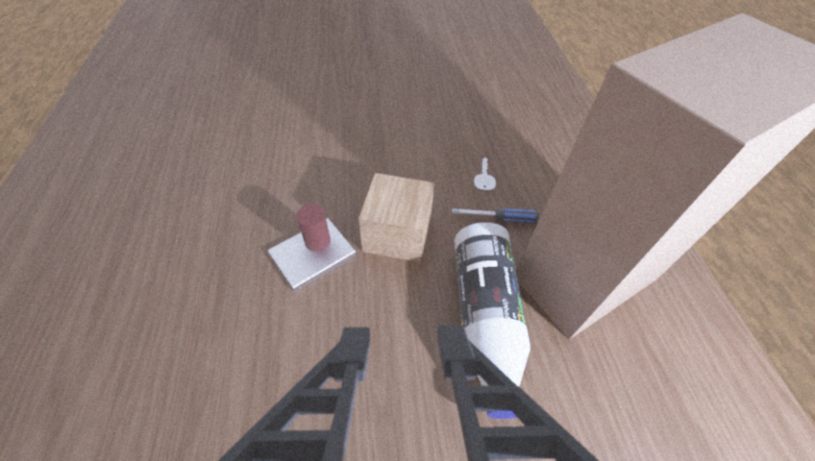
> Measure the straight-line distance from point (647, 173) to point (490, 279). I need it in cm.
about 16.4 centimetres
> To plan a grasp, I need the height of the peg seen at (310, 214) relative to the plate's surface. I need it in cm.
about 4.8 centimetres
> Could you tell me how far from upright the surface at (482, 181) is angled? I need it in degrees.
about 89°
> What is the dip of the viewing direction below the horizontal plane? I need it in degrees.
about 53°
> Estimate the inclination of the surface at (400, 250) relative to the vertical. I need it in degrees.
about 0°
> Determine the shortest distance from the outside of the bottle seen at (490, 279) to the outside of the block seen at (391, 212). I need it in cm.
about 3.3 centimetres
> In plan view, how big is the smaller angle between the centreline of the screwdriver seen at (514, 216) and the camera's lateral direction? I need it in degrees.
about 4°
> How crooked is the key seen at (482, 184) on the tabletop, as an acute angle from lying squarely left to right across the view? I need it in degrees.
about 82°
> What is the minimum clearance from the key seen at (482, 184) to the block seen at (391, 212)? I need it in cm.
about 7.9 centimetres
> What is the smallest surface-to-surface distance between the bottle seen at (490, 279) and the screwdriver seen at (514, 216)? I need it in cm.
about 4.7 centimetres
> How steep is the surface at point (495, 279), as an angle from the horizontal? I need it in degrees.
about 1°
